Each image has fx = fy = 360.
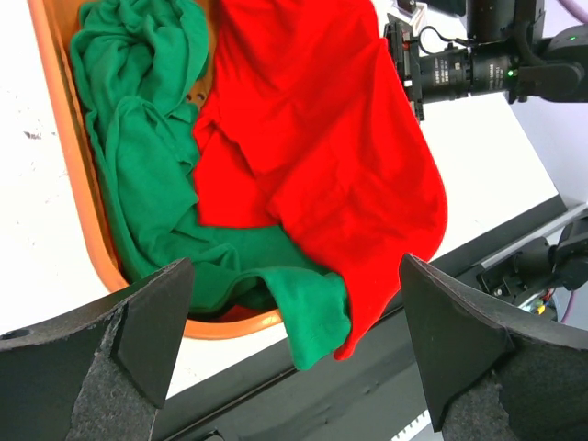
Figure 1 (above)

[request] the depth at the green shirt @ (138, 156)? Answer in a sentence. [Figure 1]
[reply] The green shirt @ (138, 156) sits about 316mm away.
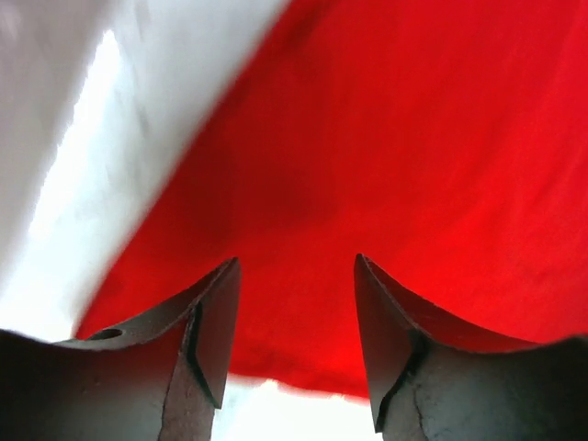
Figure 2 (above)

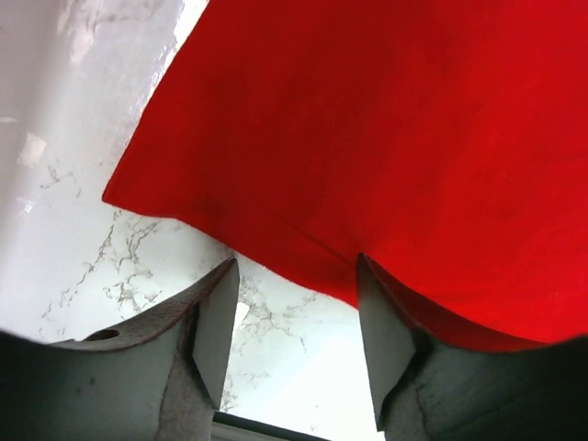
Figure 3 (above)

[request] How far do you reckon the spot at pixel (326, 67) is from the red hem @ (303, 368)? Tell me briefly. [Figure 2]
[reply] About 159mm, straight-line.
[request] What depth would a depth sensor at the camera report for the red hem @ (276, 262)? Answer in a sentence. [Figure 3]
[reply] It's 151mm away.
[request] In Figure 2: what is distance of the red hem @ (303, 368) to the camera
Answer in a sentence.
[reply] I'd estimate 205mm.
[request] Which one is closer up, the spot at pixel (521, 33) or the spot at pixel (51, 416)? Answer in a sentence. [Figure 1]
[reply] The spot at pixel (51, 416) is in front.
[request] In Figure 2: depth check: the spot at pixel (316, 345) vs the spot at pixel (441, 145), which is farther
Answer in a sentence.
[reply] The farther one is the spot at pixel (316, 345).
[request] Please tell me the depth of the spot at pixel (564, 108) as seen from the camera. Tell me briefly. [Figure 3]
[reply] Around 132mm.
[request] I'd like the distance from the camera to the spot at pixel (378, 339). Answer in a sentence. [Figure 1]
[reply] The camera is 431mm from the spot at pixel (378, 339).
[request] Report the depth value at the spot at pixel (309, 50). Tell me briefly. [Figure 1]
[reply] 372mm, roughly.
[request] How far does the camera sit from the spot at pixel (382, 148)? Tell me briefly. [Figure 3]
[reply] Around 133mm.
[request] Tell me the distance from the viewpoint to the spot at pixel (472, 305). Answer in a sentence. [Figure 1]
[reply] It's about 92mm away.
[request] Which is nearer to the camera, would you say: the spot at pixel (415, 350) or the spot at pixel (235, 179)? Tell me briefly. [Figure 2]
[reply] The spot at pixel (415, 350), by the look of it.
